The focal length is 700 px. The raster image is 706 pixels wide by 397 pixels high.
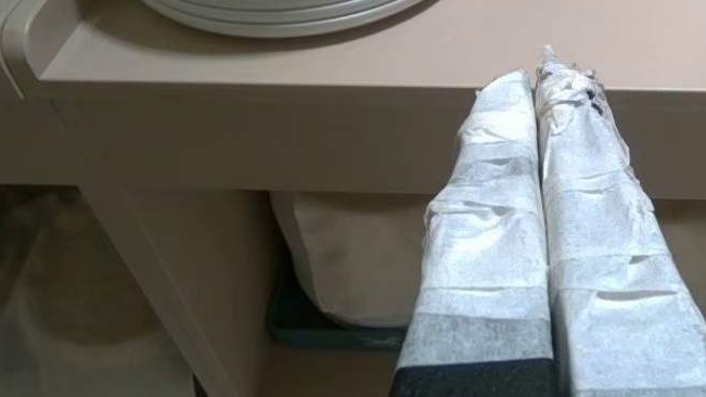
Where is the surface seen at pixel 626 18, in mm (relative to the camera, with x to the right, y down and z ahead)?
(158, -104, 377)

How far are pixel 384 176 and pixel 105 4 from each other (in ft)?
0.65

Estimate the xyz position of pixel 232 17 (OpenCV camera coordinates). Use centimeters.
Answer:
(-6.4, -9.9, 38.5)

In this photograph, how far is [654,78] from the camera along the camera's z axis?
34.2 centimetres

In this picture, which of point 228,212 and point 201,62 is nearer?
point 201,62

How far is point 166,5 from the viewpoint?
0.41m

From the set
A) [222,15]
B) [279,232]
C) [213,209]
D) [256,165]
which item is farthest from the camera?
[279,232]

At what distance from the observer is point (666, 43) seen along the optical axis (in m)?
0.36

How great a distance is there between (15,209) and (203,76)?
0.60 m

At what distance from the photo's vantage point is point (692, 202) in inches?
22.66

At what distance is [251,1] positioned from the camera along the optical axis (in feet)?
1.23

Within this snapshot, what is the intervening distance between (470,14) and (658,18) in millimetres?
111

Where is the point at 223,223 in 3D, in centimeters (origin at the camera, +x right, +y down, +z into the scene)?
(-11.3, 2.0, 66.4)

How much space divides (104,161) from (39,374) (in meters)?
0.41

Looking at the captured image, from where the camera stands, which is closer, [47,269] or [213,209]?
[213,209]

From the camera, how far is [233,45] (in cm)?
40.4

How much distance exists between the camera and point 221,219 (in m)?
0.66

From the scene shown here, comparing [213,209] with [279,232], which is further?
[279,232]

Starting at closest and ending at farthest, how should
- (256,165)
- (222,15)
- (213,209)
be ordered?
(222,15)
(256,165)
(213,209)

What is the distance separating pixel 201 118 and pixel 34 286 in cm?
50.6

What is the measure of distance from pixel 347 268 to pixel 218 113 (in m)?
0.31

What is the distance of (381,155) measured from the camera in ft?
1.34

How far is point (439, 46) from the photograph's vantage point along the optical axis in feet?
1.25
